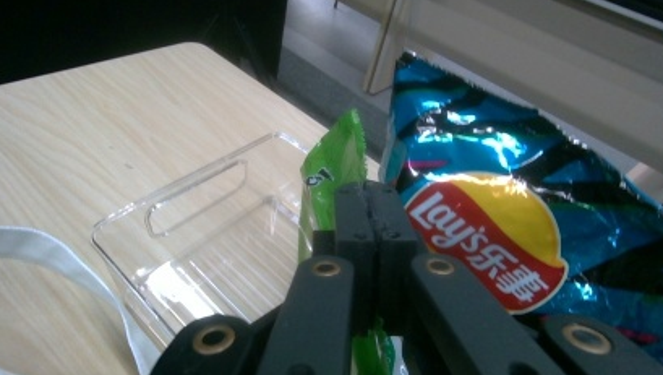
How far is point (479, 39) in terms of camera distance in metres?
1.288

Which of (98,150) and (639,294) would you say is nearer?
(639,294)

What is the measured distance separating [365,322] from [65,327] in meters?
0.245

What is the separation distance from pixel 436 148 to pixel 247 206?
0.223 meters

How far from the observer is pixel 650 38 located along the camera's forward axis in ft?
3.293

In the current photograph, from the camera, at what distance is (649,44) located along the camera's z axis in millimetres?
1012

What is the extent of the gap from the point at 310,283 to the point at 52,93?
451 mm

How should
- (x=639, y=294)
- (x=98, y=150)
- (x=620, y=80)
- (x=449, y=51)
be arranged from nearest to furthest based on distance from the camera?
(x=639, y=294) < (x=98, y=150) < (x=620, y=80) < (x=449, y=51)

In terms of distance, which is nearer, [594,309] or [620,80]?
[594,309]

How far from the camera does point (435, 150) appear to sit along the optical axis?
0.143 metres

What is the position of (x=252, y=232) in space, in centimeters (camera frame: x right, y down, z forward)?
(-7.0, 4.0, 30.9)

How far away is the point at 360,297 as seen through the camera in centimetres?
8.0

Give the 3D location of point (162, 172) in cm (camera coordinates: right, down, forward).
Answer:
(-16.1, -1.4, 33.6)

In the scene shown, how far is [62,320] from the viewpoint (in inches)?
9.20

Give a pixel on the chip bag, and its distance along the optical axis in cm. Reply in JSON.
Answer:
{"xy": [506, 193], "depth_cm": 12.8}

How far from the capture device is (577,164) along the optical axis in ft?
0.397

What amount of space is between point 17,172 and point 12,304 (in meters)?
0.129

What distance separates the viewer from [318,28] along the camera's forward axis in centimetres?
214.4
